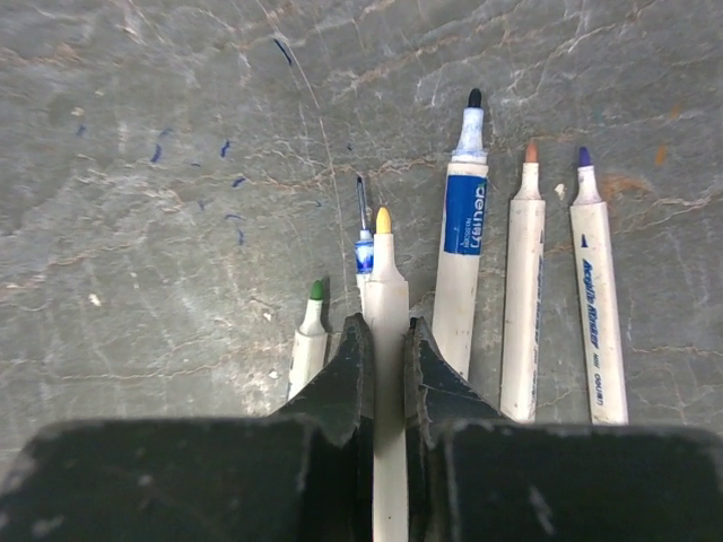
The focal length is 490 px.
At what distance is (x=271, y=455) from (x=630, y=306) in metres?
0.182

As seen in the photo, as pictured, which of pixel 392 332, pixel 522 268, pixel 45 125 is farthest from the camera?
pixel 45 125

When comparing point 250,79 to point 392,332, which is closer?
point 392,332

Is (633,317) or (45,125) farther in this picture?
(45,125)

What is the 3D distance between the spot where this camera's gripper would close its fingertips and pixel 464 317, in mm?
39

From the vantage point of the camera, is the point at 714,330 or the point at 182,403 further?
the point at 182,403

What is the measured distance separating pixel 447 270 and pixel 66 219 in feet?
0.506

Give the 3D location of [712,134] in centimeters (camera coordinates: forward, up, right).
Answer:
(16.7, 5.0, 12.8)

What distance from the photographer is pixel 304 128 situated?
0.188m

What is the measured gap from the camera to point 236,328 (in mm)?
201

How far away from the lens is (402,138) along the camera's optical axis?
183 mm

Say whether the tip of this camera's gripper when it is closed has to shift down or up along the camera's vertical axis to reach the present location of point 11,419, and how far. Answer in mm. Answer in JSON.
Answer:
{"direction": "down", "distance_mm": 47}

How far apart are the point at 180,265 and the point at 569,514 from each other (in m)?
0.192

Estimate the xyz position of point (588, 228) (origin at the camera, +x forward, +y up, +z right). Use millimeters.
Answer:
(169, 15, 81)

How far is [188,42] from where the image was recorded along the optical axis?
190 millimetres

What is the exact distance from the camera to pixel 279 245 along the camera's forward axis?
0.638 ft

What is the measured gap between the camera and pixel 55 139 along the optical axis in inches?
7.93

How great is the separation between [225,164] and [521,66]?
0.117 m

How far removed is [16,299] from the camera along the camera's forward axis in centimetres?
21.3

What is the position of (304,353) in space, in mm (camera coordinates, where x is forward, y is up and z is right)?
(188, -32, -21)

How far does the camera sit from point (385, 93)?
0.182m

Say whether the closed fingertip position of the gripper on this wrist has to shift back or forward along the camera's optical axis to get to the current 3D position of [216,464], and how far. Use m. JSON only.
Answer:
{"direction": "back", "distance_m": 0.116}

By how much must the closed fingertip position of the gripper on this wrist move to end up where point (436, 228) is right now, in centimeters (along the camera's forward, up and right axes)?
(3.6, 3.3, 1.9)

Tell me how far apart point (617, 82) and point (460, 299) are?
9.7 cm

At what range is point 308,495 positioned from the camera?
0.118 ft

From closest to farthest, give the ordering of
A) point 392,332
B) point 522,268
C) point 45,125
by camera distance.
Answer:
1. point 392,332
2. point 522,268
3. point 45,125

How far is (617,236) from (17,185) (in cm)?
23.7
